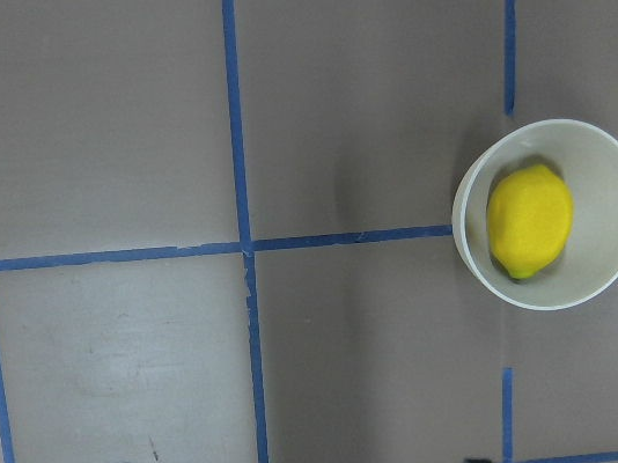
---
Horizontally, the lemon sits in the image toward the right.
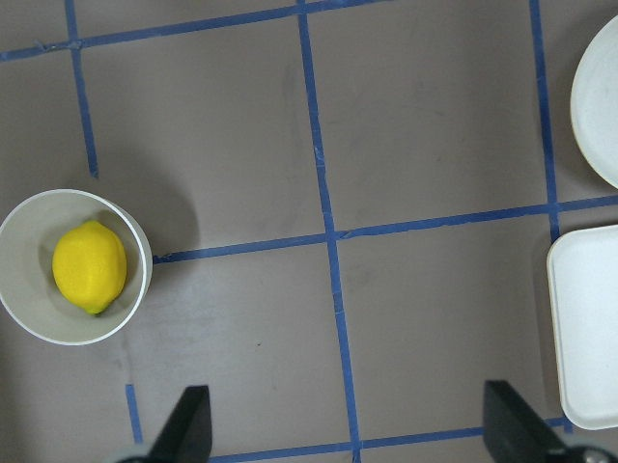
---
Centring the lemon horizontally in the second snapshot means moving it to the right.
